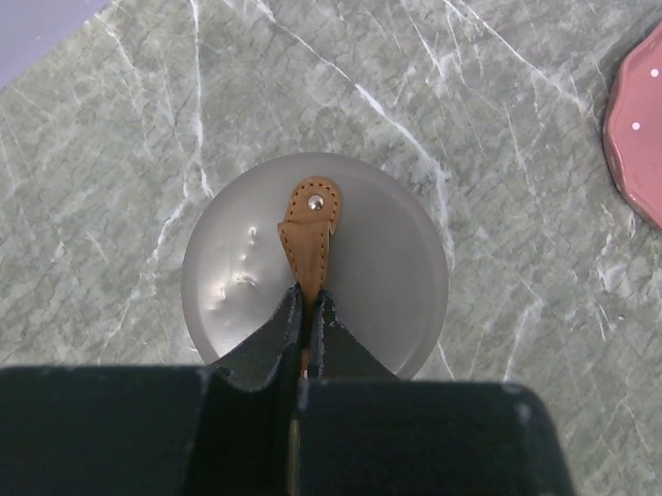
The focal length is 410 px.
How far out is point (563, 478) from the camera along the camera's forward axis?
1.15 inches

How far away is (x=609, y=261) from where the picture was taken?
32.7 cm

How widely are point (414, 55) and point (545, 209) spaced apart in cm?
16.1

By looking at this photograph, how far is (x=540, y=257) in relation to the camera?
0.325m

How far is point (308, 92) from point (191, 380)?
12.23 inches

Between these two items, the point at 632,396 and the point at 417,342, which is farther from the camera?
the point at 632,396

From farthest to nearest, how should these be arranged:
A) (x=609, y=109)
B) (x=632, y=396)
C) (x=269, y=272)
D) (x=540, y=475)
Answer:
(x=632, y=396) → (x=609, y=109) → (x=269, y=272) → (x=540, y=475)

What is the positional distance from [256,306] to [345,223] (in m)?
0.046

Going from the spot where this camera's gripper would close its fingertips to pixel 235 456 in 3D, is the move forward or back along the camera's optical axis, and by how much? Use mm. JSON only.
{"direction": "back", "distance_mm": 103}

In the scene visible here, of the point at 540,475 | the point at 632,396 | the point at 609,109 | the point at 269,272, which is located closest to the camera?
the point at 540,475

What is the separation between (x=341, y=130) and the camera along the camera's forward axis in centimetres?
31.5

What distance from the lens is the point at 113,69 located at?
12.07 inches

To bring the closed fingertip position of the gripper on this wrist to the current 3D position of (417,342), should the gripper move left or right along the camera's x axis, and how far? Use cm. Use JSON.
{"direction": "right", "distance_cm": 4.1}

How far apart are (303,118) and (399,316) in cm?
20.8

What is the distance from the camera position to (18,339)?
30.8 cm

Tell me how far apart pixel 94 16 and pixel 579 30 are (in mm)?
380

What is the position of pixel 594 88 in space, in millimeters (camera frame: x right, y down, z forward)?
(214, -131, 323)

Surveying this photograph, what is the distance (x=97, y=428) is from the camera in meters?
0.031

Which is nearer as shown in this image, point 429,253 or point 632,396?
point 429,253

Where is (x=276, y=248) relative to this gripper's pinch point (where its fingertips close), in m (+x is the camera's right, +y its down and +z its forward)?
(-0.014, -0.018, 0.001)

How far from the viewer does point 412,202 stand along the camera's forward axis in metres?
0.156

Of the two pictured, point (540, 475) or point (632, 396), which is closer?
point (540, 475)

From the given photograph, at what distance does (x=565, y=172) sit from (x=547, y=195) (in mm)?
24

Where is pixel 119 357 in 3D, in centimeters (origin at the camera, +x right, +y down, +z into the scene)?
(-16.3, 8.3, 31.2)

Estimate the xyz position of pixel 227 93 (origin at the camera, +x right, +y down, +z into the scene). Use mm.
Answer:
(-79, -121, 311)

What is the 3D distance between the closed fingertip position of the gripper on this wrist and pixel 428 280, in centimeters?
4.6

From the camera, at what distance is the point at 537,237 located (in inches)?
12.76
